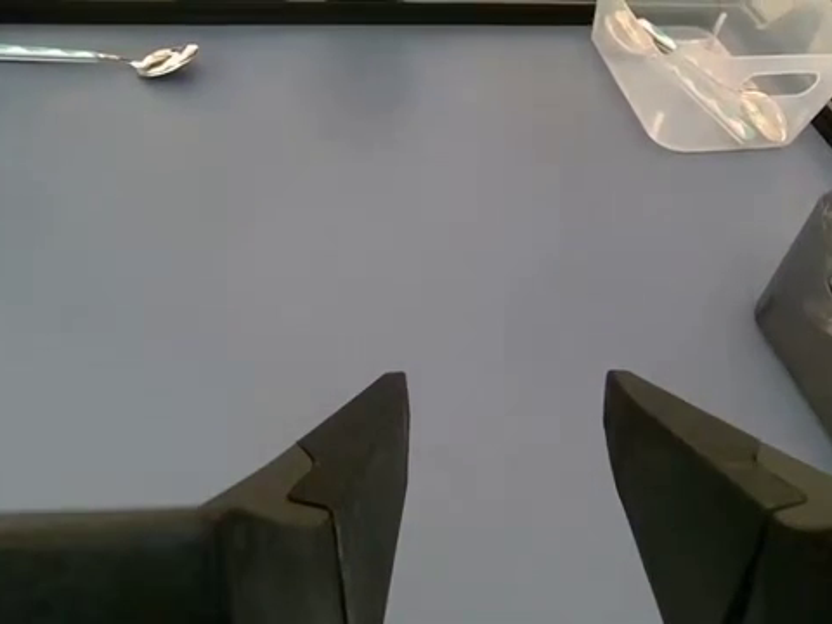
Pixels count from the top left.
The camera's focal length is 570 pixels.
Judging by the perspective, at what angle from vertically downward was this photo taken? 36 degrees.
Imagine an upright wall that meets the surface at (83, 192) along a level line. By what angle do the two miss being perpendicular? 0 degrees.
